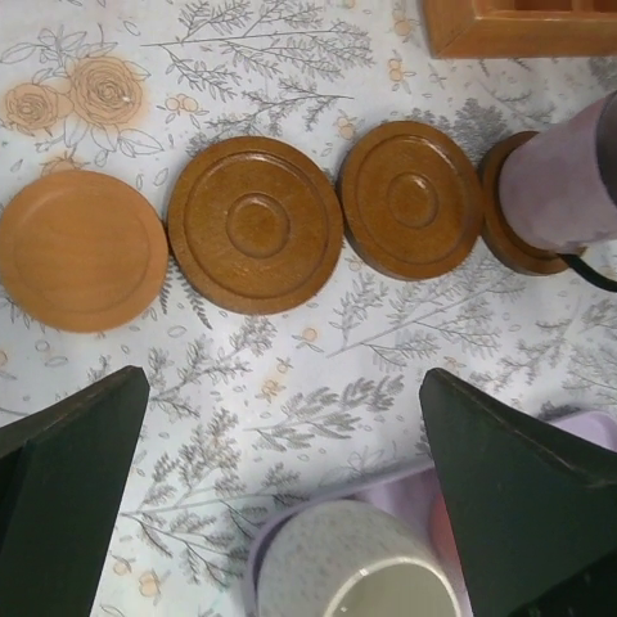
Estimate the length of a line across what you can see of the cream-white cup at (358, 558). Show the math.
True span ≈ 9.0 cm
Opposite edges: (265, 558), (437, 558)
Span in pixels = 437 - 265 = 172 px
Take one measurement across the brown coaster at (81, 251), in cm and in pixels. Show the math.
True span ≈ 8.8 cm
Opposite edges: (80, 171), (80, 330)
Span in pixels = 330 - 171 = 159 px
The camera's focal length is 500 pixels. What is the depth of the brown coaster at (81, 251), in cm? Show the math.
Depth = focal length * true span / span in pixels = 500 * 8.8 / 159 = 27.7 cm
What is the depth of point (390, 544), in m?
0.240
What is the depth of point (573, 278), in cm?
39.3
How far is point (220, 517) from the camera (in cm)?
29.4
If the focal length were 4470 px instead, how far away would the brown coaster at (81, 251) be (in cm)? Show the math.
Depth = focal length * true span / span in pixels = 4470 * 8.8 / 159 = 247.4 cm
